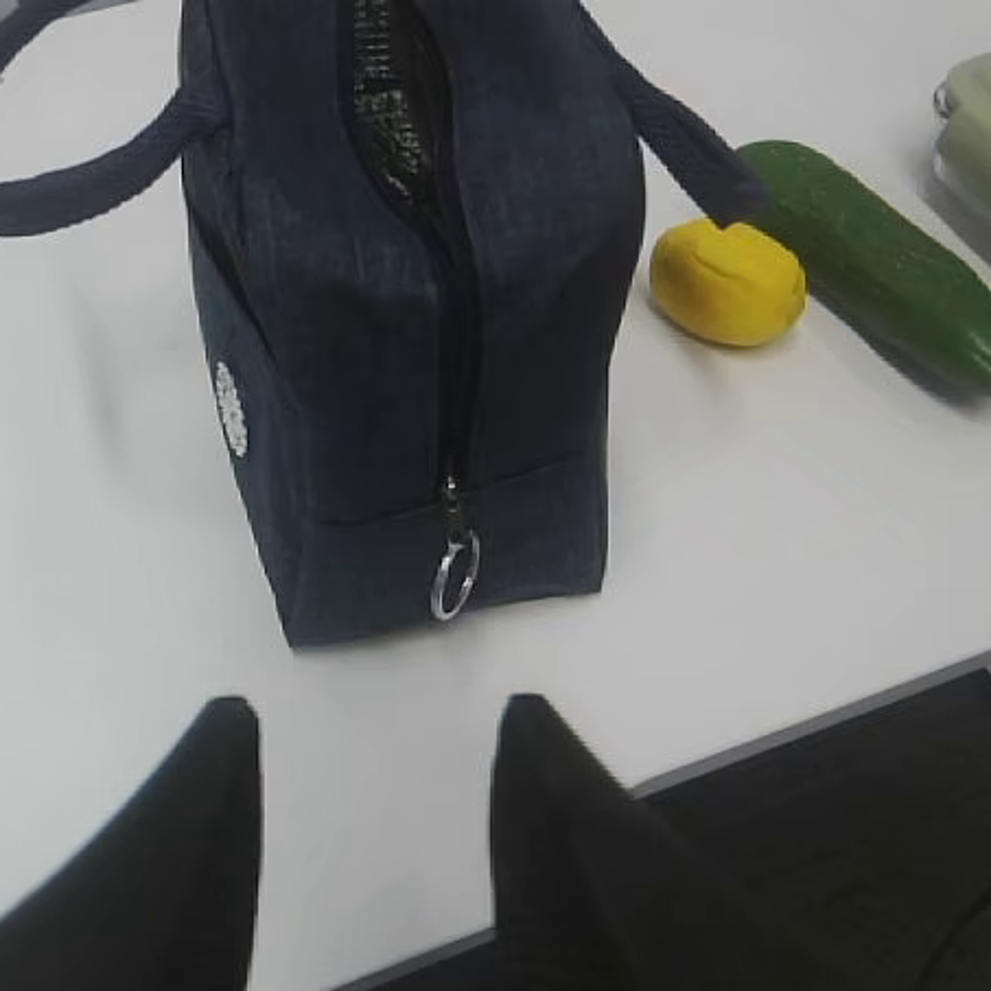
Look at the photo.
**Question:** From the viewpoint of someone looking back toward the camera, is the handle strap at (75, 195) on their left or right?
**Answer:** right

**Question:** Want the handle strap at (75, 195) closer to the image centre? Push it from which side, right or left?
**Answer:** left

